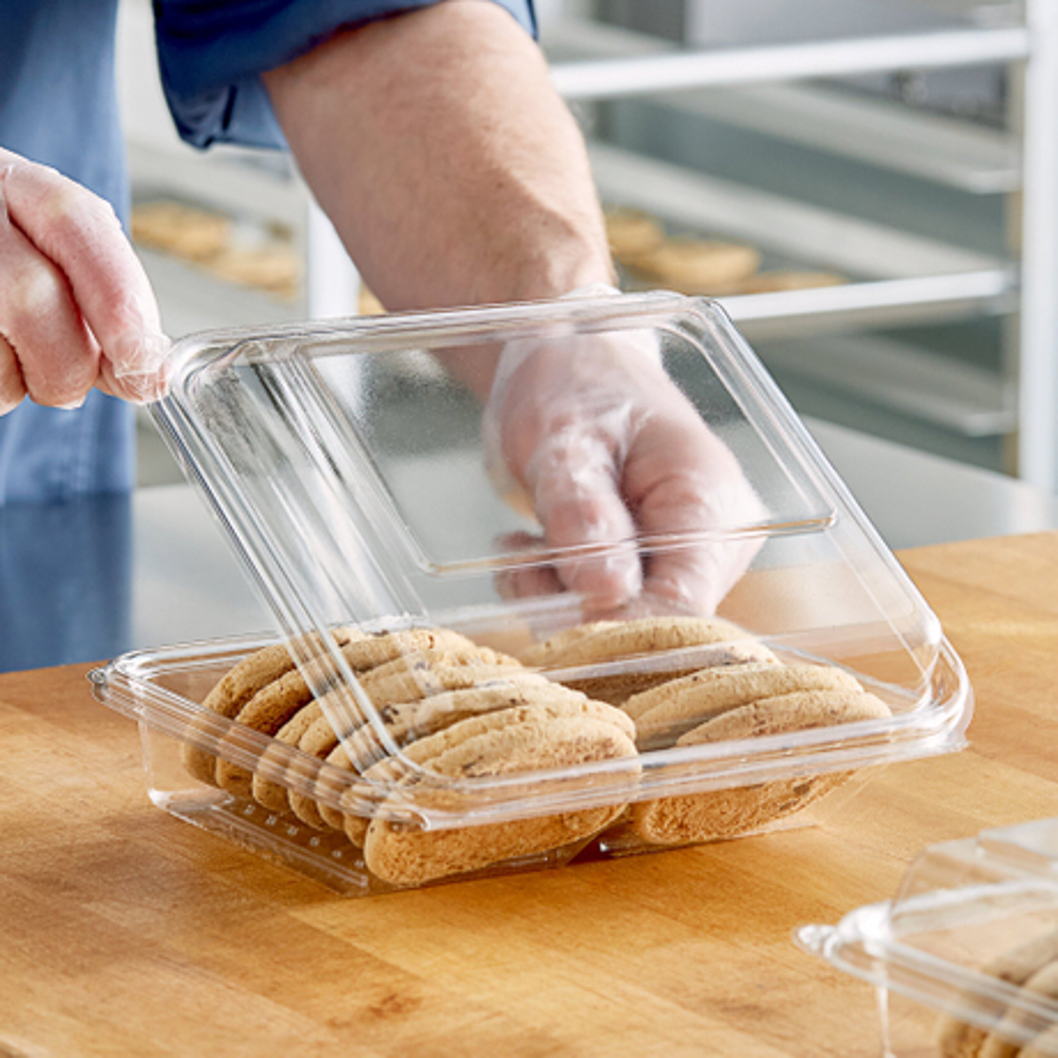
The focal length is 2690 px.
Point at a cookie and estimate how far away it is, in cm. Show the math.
Location: (445, 744)
Endpoints: (343, 799), (603, 702)
Apparent size = √((603 - 343)² + (799 - 702)²) = 278 px
Actual size ≈ 6.9 cm
Distance from the camera = focal length · actual size / apparent size = 2690 · 6.9 / 278 = 66.8 cm
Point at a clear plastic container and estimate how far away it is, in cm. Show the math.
Location: (507, 571)
Endpoints: (93, 675), (941, 633)
Apparent size = √((941 - 93)² + (675 - 633)²) = 849 px
Actual size ≈ 23.5 cm
Distance from the camera = focal length · actual size / apparent size = 2690 · 23.5 / 849 = 74.5 cm
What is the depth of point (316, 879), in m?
0.721
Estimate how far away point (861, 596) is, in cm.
75.7
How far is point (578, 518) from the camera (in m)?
0.760
